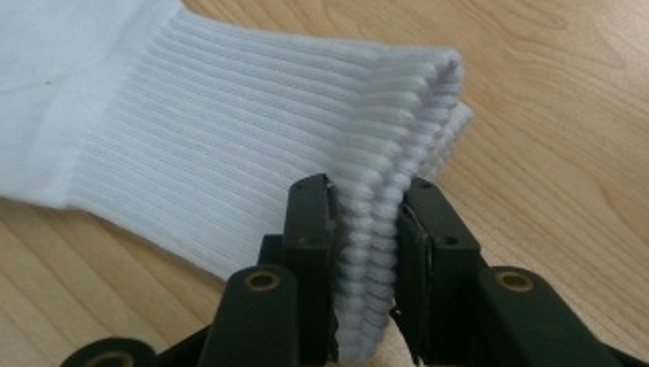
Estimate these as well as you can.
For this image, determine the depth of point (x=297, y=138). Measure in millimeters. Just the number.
115
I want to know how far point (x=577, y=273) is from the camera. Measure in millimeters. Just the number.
134
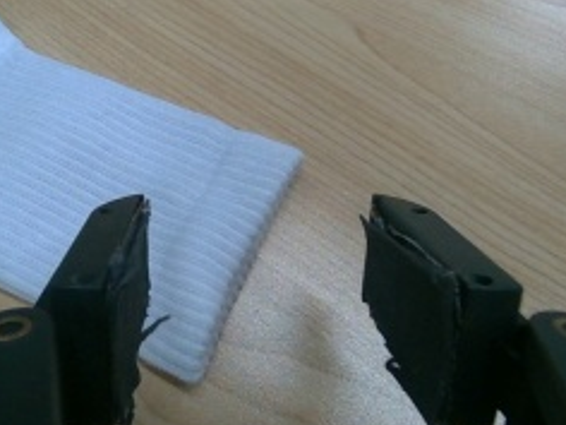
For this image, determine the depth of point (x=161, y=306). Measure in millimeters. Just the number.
140
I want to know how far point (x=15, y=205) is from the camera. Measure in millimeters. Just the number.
145
